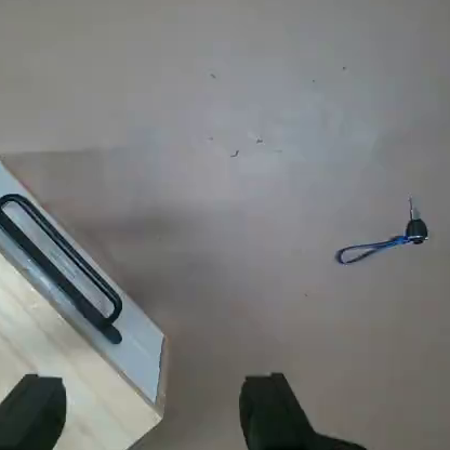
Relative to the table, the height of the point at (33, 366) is 8 in.
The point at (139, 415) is 8 in above the table.
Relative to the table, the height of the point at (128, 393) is 8 in.
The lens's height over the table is 22 in.
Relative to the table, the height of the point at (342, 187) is 0 in.
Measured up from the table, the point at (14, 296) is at 8 in.
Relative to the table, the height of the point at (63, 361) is 8 in.
